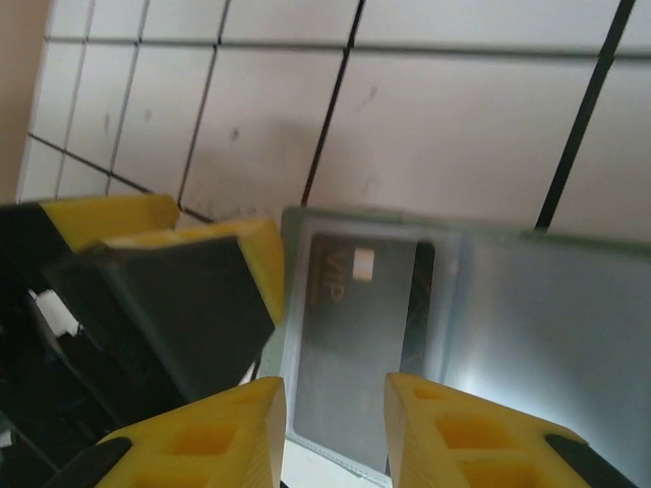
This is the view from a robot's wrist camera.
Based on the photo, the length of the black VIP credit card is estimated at 0.09 m.
